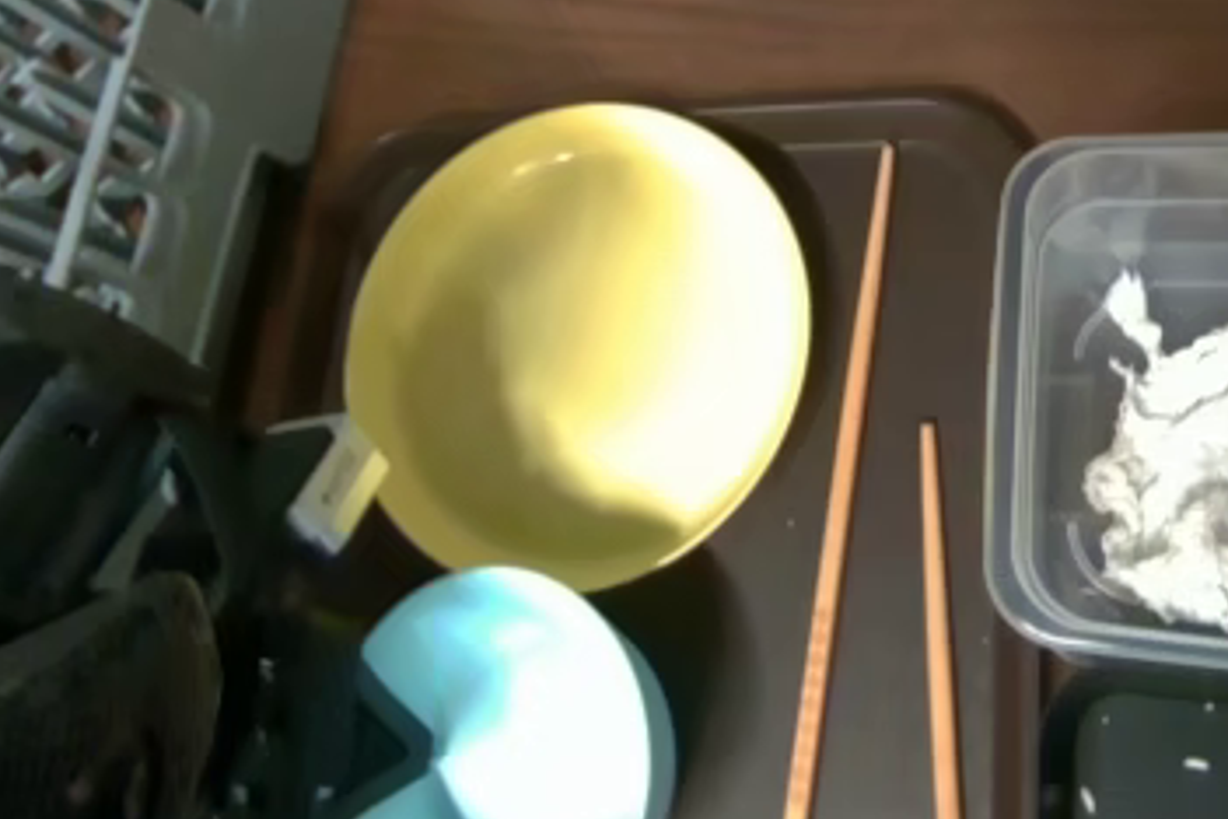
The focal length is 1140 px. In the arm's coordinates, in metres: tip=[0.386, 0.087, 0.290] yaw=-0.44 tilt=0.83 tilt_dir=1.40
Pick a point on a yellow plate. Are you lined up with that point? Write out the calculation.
Yellow plate: pixel (579, 320)
Spot straight below the gripper: (1023, 689)
Gap right in the image ≈ -0.157 m
Gap up in the image ≈ 0.133 m
Image right, in the arm's axes = (cos(yaw), sin(yaw)) = (cos(-0.44), sin(-0.44)) = (0.905, -0.426)
Image up, in the arm's axes = (-sin(yaw), cos(yaw)) = (0.426, 0.905)
Move = gap right × image right + gap up × image up = -0.157 × (0.905, -0.426) + 0.133 × (0.426, 0.905) = (-0.085, 0.187) m
Goal = tip + move = (0.386, 0.087) + (-0.085, 0.187) = (0.301, 0.274) m
Length of the move = √((-0.085)² + 0.187²) = 0.205 m
Lined up (within 0.02 m)? 0.205 ≥ 0.02, so no
